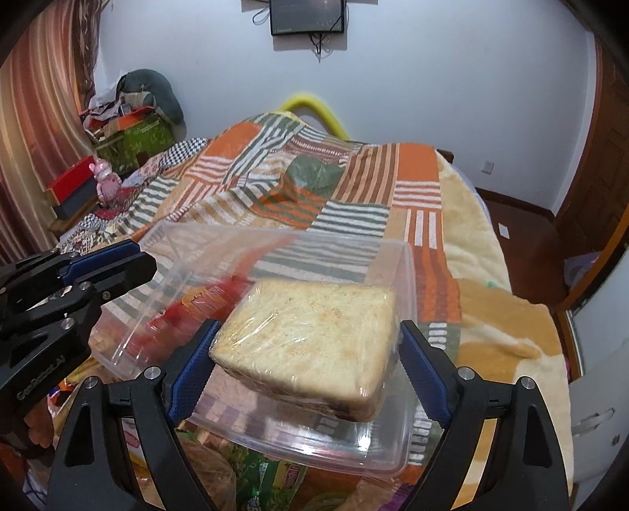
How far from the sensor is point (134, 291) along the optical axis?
0.26 metres

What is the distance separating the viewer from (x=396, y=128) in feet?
4.10

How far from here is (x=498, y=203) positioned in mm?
1373

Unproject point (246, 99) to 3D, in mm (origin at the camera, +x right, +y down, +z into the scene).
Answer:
(-382, -1019, 1247)

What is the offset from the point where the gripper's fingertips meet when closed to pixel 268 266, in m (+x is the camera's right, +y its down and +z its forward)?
(-0.045, -0.031, 0.144)

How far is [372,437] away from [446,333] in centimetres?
10.7

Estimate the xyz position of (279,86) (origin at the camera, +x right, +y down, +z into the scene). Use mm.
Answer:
(-165, -1040, 1169)

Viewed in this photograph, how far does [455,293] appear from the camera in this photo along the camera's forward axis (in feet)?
0.69

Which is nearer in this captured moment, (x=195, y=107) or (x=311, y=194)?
(x=311, y=194)

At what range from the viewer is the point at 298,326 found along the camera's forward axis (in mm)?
96

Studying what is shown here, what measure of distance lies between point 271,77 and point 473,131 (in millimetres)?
1294

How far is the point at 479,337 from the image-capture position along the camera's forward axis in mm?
172

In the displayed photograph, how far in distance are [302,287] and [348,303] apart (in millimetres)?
23

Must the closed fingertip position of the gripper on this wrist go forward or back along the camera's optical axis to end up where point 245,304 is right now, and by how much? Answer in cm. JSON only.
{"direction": "back", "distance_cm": 2.1}

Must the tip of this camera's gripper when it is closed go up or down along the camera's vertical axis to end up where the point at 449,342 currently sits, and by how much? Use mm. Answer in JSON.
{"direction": "down", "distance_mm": 33}

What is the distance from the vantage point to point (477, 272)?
325 mm

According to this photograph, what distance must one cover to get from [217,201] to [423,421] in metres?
0.42

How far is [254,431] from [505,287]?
0.42 meters

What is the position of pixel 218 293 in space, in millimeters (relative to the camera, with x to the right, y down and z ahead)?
(-81, 29, 210)

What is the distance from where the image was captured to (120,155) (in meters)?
1.10

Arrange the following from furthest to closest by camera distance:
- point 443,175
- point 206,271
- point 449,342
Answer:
1. point 443,175
2. point 206,271
3. point 449,342

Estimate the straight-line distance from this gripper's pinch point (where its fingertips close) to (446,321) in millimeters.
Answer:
138

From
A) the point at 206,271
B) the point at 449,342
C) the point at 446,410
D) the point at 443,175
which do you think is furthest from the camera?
the point at 443,175

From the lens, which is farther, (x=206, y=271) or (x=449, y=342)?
(x=206, y=271)

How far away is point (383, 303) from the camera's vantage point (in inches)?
3.87

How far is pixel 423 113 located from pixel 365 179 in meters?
1.09

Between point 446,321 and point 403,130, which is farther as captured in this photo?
point 403,130
